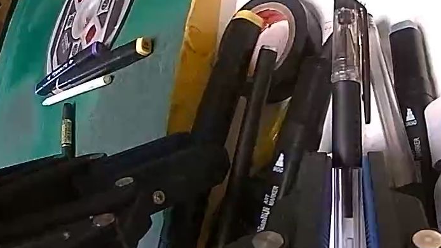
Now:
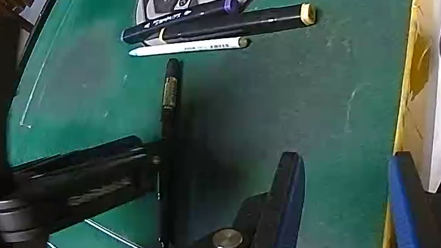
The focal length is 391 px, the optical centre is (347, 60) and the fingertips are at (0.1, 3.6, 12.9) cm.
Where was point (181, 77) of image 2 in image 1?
[74, 118]
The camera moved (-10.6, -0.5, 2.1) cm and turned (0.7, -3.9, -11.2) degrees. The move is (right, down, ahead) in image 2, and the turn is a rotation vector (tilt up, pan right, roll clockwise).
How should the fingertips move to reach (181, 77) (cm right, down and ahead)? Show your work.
Match in image 1: (74, 118)
Lens distortion: too large to triangulate
Depth: about 29.6 cm
Right of the camera: about -13.4 cm
Down from the camera: about 1.4 cm
From the fingertips = (right, down, depth) - fingertips = (-13.4, 1.4, 29.6) - (0.1, 3.6, 12.9) = (-13.5, -2.2, 16.7) cm
Between the fingers? no
